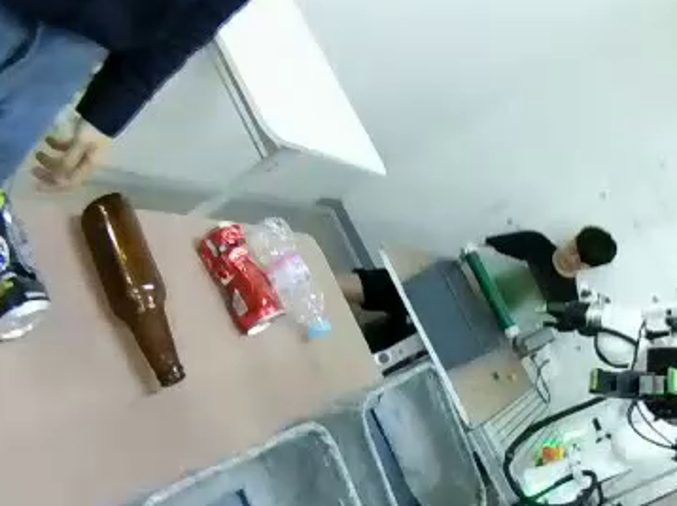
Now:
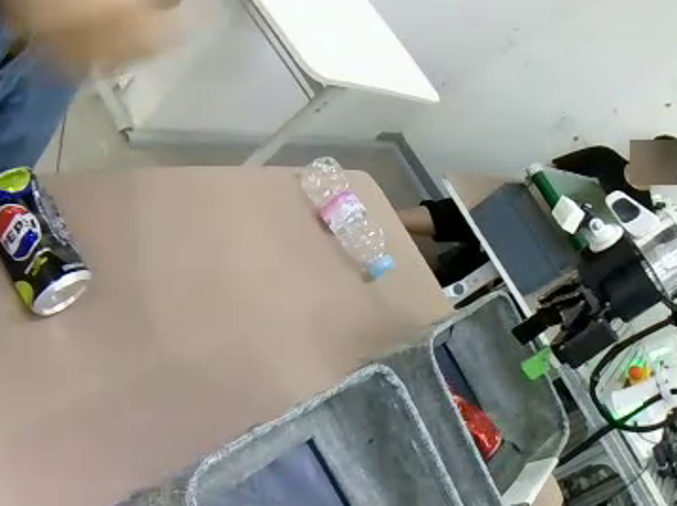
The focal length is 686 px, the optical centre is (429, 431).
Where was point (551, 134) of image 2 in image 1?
[487, 215]
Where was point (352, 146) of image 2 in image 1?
[292, 208]
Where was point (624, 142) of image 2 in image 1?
[555, 229]
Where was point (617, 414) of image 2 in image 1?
[529, 491]
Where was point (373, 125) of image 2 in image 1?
[316, 190]
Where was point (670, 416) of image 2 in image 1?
[580, 496]
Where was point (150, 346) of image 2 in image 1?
[97, 383]
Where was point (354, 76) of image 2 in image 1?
[309, 140]
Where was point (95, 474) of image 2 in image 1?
[37, 502]
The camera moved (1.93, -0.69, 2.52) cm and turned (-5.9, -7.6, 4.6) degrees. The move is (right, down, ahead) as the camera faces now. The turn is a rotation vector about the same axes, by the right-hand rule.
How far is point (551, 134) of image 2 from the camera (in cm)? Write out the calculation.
In image 1: (487, 215)
Lens distortion: too large to triangulate
Estimated depth ≈ 338.4 cm
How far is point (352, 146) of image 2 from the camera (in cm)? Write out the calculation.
In image 1: (292, 208)
Lens distortion: too large to triangulate
Estimated depth ≈ 334.3 cm
